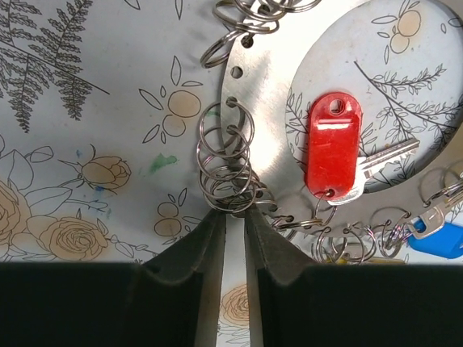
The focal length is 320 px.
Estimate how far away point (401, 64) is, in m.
0.133
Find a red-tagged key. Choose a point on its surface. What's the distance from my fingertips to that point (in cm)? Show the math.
Where the fingertips would meet: pixel (234, 210), depth ≈ 14.9 cm
Red-tagged key: pixel (336, 113), depth ≈ 13.5 cm
Ahead = object depth - fingertip depth = 13.5 - 14.9 = -1.4 cm
Right of the fingertips ≈ 4.4 cm
Down from the fingertips ≈ -4.3 cm
Total distance = √(ahead² + right² + down²) = √((-1.4)² + 4.4² + (-4.3)²) = 6.3 cm
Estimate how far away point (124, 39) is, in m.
0.110
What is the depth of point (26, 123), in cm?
11.7
